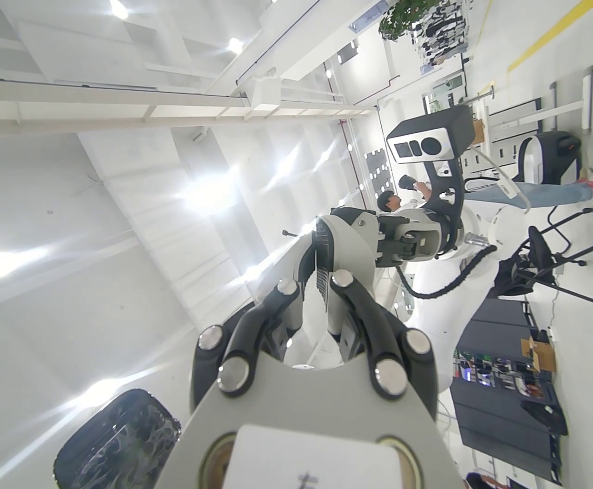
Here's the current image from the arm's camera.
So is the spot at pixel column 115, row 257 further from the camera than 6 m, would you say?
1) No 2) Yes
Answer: 1
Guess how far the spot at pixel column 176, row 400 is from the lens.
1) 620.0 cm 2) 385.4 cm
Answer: 2
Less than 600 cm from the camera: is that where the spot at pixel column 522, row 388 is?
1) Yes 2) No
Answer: 1
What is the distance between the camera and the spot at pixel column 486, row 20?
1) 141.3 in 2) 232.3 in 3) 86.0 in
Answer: 1
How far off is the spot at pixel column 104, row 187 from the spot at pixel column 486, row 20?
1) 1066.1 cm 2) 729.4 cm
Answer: 2
